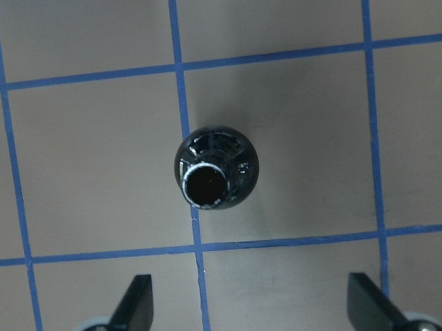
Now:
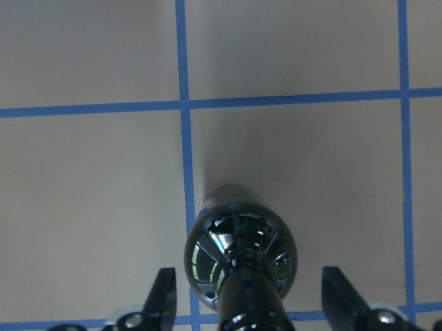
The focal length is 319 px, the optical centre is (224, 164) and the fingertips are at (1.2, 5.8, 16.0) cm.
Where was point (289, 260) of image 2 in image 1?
[250, 169]
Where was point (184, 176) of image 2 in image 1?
[182, 127]
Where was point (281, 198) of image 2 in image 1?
[265, 143]
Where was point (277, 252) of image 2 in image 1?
[242, 161]
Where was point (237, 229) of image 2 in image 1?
[212, 143]
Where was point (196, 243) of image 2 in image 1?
[180, 160]
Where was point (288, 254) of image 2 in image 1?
[250, 165]
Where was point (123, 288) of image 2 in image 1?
[137, 224]
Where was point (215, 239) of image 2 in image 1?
[193, 151]
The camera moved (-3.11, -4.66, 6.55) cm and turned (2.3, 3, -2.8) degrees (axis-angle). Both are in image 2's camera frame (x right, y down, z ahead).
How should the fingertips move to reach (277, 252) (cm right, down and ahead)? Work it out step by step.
Match in image 1: (242, 161)
Lens distortion: small
With the camera's turn undone = (242, 161) rotated by (-2.3, -3, 2.8) degrees = (225, 174)
Disparity in y = 174 - 252 = -78 px
Pixels from centre = 174 - 164 = 10 px
Depth = (focal length * move down - pixels from centre * move ahead) / disparity = (319 * (-4.66) - 10 * 6.55) / (-78) = (-1486.54 - 65.5) / (-78) = -1552.04 / (-78) = 19.9 cm
Right of the camera = (x - centre x) * depth / focal length = (277 - 224) * 19.9 / 319 = 3.3 cm
Down from the camera = (y - centre y) * depth / focal length = (252 - 164) * 19.9 / 319 = 5.5 cm
Offset = (right, down, depth) - fingertips = (3.3, 5.5, 19.9) - (1.2, 5.8, 16.0) = (2.1, -0.3, 3.9) cm
Would the fingertips close on that exact spot? no
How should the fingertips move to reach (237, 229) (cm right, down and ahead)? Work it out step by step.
Match in image 1: (212, 143)
Lens distortion: small
With the camera's turn undone = (212, 143) rotated by (-2.3, -3, 2.8) degrees = (196, 155)
Disparity in y = 155 - 229 = -74 px
Pixels from centre = 155 - 164 = -9 px
Depth = (focal length * move down - pixels from centre * move ahead) / disparity = (319 * (-4.66) - (-9) * 6.55) / (-74) = (-1486.54 - (-58.95)) / (-74) = -1427.59 / (-74) = 19.3 cm
Right of the camera = (x - centre x) * depth / focal length = (237 - 224) * 19.3 / 319 = 0.8 cm
Down from the camera = (y - centre y) * depth / focal length = (229 - 164) * 19.3 / 319 = 3.9 cm
Offset = (right, down, depth) - fingertips = (0.8, 3.9, 19.3) - (1.2, 5.8, 16.0) = (-0.4, -1.9, 3.3) cm
Would the fingertips close on that exact spot? no
